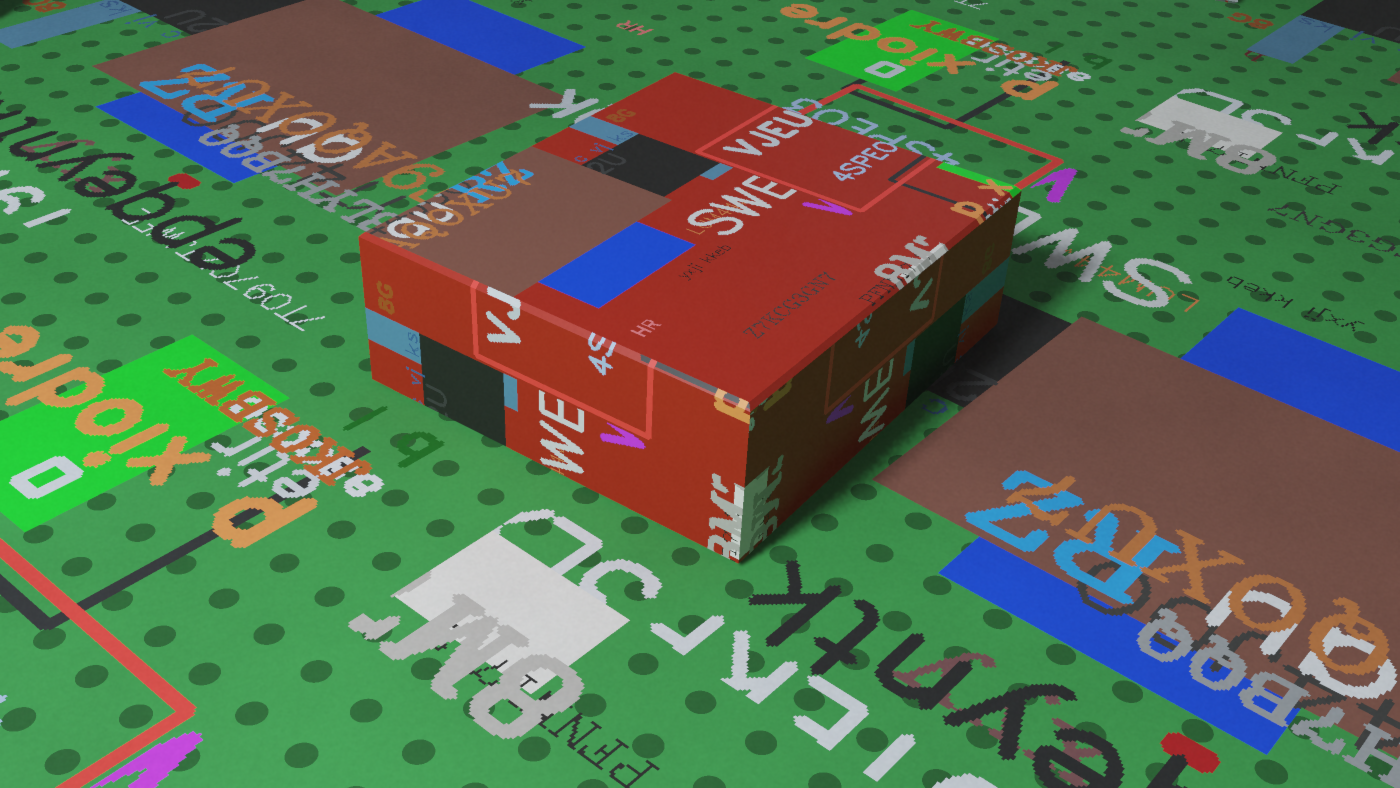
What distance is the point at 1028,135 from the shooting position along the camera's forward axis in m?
0.340

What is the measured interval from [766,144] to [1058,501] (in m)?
0.081

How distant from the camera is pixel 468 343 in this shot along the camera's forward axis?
232 mm

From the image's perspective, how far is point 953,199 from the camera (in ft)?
0.830

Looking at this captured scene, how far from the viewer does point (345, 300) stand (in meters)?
0.272

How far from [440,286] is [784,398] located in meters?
0.057

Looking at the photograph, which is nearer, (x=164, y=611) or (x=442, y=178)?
(x=164, y=611)

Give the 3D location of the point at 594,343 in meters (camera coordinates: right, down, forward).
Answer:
(-0.015, -0.007, 0.215)

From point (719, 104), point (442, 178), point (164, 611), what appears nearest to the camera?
point (164, 611)

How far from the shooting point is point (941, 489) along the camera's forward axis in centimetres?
23.6

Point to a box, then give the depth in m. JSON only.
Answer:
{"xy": [689, 301], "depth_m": 0.223}

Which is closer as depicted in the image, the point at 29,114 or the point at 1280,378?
the point at 1280,378

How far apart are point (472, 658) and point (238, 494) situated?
0.050 meters

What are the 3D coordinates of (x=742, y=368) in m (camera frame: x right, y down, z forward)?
(0.006, -0.003, 0.210)

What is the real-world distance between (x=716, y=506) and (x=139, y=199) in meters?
0.150

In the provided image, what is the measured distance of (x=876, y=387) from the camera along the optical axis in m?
0.237

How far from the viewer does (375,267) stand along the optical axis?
237 mm

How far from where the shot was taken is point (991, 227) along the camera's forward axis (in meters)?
0.253
